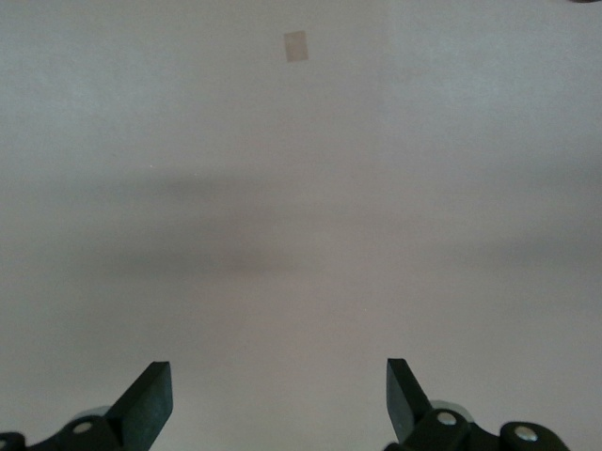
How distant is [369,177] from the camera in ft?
1.43

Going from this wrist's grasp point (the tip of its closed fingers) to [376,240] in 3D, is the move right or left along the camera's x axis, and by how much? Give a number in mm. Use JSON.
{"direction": "right", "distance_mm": 101}

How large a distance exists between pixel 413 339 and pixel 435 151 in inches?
9.88

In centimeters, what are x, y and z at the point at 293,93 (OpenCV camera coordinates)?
(-1.2, -15.4, 41.2)

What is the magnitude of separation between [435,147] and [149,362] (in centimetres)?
48.8

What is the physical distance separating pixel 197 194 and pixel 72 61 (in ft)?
0.67

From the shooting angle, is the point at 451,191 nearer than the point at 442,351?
Yes

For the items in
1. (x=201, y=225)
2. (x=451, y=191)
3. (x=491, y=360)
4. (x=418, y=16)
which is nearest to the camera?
(x=418, y=16)

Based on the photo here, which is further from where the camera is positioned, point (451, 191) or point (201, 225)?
point (201, 225)

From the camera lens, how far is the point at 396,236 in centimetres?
45.4

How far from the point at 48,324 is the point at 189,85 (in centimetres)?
39.4

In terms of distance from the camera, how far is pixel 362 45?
1.296 feet

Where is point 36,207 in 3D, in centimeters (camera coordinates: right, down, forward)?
(-34.6, -2.9, 46.7)

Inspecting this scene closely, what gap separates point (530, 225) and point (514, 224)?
0.02 meters

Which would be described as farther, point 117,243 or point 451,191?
point 117,243

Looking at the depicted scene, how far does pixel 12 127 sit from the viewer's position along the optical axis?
0.44 meters

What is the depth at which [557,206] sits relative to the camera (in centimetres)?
43.3

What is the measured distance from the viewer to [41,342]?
1.724 ft

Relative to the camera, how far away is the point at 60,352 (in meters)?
0.53

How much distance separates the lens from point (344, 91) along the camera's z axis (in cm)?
40.9

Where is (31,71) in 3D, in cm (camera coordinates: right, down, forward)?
(-31.6, -18.3, 42.0)

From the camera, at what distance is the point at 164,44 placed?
0.41m

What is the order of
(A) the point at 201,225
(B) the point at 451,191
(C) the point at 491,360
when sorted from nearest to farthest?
1. (B) the point at 451,191
2. (A) the point at 201,225
3. (C) the point at 491,360

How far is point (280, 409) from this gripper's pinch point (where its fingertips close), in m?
0.43

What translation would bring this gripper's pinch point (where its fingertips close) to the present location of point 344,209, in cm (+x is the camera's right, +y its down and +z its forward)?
(6.0, -8.6, 28.3)

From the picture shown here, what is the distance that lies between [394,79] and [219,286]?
1.093 ft

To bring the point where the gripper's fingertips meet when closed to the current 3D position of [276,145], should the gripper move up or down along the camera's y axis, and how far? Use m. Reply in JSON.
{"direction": "up", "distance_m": 0.162}
